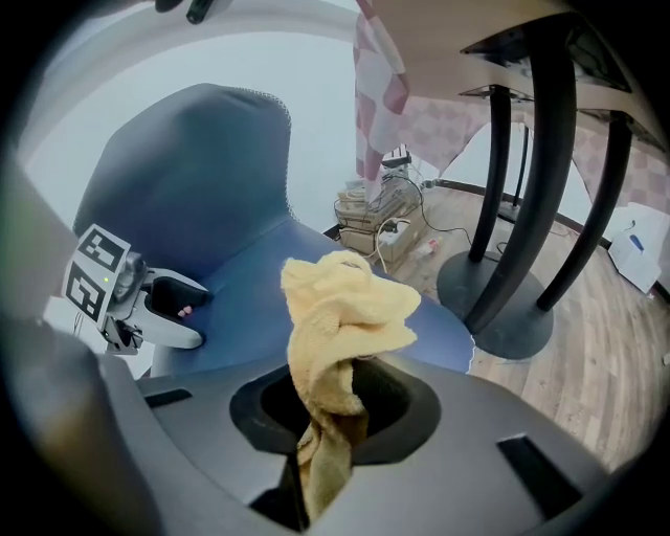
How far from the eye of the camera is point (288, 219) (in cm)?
34.5

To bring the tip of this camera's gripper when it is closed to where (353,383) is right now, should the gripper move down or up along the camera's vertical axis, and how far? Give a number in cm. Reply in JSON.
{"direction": "down", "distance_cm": 2.1}

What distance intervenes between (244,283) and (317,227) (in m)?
0.837

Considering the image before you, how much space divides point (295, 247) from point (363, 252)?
684 mm

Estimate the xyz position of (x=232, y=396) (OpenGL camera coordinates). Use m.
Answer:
(-0.038, -0.047, -0.043)

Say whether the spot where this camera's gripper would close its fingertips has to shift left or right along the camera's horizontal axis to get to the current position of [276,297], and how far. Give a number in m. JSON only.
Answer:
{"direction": "left", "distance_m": 0.066}

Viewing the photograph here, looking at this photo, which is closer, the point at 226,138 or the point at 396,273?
the point at 226,138

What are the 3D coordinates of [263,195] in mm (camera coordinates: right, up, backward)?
(-150, 150, -289)

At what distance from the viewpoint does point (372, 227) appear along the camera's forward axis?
0.830 meters

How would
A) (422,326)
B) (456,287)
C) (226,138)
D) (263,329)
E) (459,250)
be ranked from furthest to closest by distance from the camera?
(459,250), (456,287), (226,138), (263,329), (422,326)

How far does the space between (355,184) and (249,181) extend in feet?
2.520

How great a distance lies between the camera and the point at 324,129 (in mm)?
754

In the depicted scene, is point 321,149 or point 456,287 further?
point 321,149

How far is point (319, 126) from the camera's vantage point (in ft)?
2.400

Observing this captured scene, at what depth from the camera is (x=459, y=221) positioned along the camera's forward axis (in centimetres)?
95.9

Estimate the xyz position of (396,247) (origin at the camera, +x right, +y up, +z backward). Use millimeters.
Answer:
(302, 107, -769)

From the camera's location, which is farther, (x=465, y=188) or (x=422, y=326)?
(x=465, y=188)

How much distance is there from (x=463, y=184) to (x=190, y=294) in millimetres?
2167

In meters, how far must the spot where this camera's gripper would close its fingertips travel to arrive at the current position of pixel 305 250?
0.172

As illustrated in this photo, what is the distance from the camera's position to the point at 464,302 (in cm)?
53.8

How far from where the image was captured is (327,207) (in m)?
0.996

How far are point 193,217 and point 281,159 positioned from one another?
0.647ft

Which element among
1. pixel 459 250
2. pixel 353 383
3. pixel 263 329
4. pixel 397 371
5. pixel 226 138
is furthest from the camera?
pixel 459 250

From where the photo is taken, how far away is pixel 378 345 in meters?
0.077

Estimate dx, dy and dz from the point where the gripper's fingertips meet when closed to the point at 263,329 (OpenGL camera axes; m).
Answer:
(-0.072, -0.012, -0.049)

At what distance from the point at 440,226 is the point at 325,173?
0.842m

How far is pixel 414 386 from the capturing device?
0.173 feet
